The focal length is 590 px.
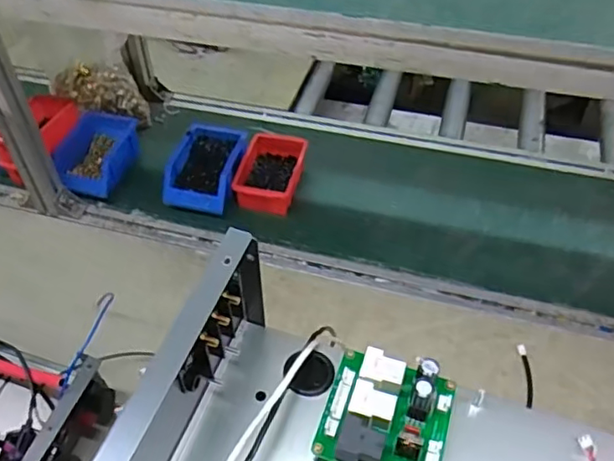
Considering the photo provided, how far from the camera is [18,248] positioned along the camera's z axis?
0.89 metres

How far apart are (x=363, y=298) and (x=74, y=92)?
25.54 inches

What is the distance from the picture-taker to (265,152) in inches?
39.80

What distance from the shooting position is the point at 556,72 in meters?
0.60

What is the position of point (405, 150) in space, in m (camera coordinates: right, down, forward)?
(0.177, -0.145, 1.072)

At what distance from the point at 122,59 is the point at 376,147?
50.1 cm

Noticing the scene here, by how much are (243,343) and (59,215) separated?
23.29 inches

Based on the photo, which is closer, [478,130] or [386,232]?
[386,232]

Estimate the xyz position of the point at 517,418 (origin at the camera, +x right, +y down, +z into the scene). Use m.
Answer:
(0.169, 0.152, 0.481)

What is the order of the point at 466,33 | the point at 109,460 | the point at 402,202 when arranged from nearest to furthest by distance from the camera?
1. the point at 109,460
2. the point at 466,33
3. the point at 402,202

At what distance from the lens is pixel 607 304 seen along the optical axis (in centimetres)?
85.2

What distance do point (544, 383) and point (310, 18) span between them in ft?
1.75

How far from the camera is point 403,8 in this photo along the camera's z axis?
0.61 meters

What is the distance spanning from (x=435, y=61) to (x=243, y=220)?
0.44 metres

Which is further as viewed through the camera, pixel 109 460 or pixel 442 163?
pixel 442 163

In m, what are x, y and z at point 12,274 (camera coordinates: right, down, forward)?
(-0.439, 0.066, 0.857)

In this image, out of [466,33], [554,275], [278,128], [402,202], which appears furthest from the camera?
[278,128]

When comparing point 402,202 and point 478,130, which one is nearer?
point 402,202

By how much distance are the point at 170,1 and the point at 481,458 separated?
0.55 metres

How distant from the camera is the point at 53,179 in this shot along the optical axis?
3.090 ft

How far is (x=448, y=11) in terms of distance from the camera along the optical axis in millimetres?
617

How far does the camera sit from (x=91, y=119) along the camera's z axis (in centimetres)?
105.4

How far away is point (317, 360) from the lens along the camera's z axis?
502 millimetres
